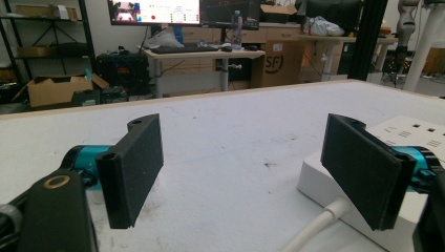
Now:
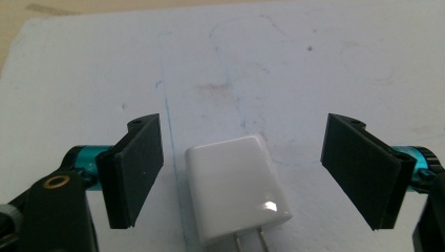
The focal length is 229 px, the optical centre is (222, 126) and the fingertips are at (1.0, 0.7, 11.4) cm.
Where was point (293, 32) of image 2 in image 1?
[185, 112]
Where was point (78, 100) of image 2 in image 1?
[19, 155]
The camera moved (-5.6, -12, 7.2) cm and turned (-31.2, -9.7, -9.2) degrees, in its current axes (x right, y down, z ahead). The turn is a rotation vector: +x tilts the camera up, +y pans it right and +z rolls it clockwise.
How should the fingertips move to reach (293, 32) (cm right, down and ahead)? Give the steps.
In image 1: (185, 112)
Lens distortion: small
Corrected for the turn = (185, 112) rotated by (31.2, 9.7, 9.2) degrees = (236, -35)
Parallax in y = -35 - 32 = -67 px
Pixels from centre = -35 - 126 = -161 px
Depth = (focal length * move down - pixels from centre * move ahead) / parallax = (229 * (-12) - (-161) * 7.2) / (-67) = (-2748 - (-1159.2)) / (-67) = -1588.8 / (-67) = 23.7 cm
Right of the camera = (x - centre x) * depth / focal length = (293 - 222) * 23.7 / 229 = 7.3 cm
Down from the camera = (y - centre y) * depth / focal length = (32 - 126) * 23.7 / 229 = -9.7 cm
Offset = (right, down, depth) - fingertips = (7.3, -9.7, 23.7) - (1.0, 0.7, 11.4) = (6.3, -10.4, 12.3) cm
Between the fingers? no
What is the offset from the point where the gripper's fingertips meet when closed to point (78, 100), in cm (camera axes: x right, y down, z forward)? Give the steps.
In image 1: (19, 155)
Lens distortion: small
Corrected for the turn = (19, 155) rotated by (31.2, 9.7, 9.2) degrees = (69, -2)
Parallax in y = -2 - 100 = -102 px
Pixels from centre = -2 - 126 = -128 px
Depth = (focal length * move down - pixels from centre * move ahead) / parallax = (229 * (-12) - (-128) * 7.2) / (-102) = (-2748 - (-921.6)) / (-102) = -1826.4 / (-102) = 17.9 cm
Right of the camera = (x - centre x) * depth / focal length = (78 - 222) * 17.9 / 229 = -11.3 cm
Down from the camera = (y - centre y) * depth / focal length = (100 - 126) * 17.9 / 229 = -2.0 cm
Offset = (right, down, depth) - fingertips = (-11.3, -2.0, 17.9) - (1.0, 0.7, 11.4) = (-12.3, -2.7, 6.5) cm
Between the fingers? no
